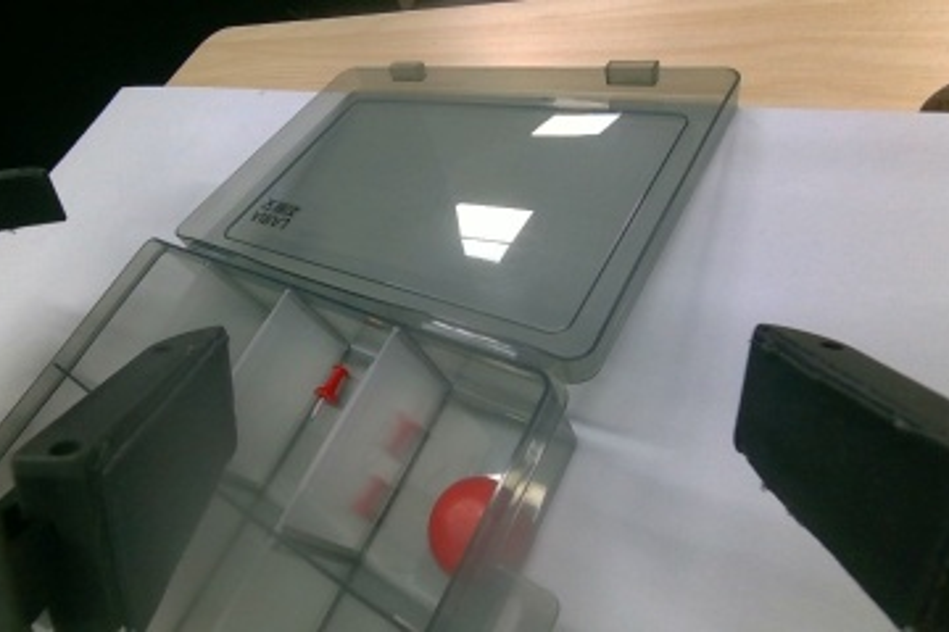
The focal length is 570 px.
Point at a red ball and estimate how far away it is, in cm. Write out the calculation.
Position in the image: (465, 499)
Edge pixels: (435, 557), (474, 476)
Apparent size = sqrt((474 - 435)^2 + (557 - 476)^2) = 90 px
Physical size ≈ 2.5 cm
Depth = focal length * physical size / apparent size = 570 * 2.5 / 90 = 15.8 cm
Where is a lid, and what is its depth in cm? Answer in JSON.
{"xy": [462, 196], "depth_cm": 23.7}
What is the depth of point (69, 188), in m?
0.410
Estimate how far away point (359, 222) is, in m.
0.251
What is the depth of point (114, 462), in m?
0.060
